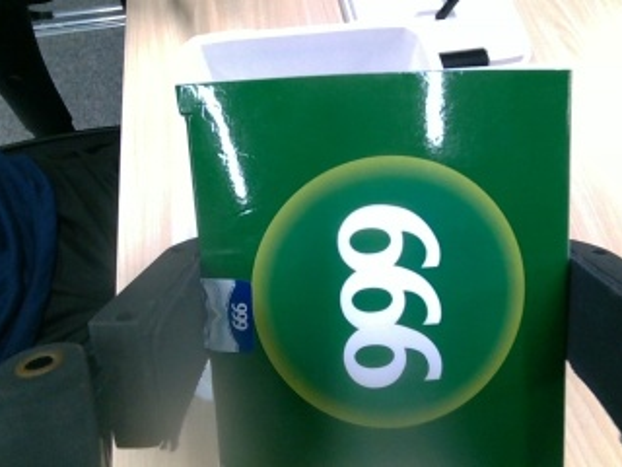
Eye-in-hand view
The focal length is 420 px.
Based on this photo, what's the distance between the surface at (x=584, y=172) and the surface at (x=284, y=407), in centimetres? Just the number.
41.7
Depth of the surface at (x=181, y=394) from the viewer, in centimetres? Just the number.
7.8
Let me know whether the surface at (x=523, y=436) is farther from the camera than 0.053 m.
Yes
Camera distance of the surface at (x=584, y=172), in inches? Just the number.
15.3
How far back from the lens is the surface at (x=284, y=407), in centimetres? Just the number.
8.6
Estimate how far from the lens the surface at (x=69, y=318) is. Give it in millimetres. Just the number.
431
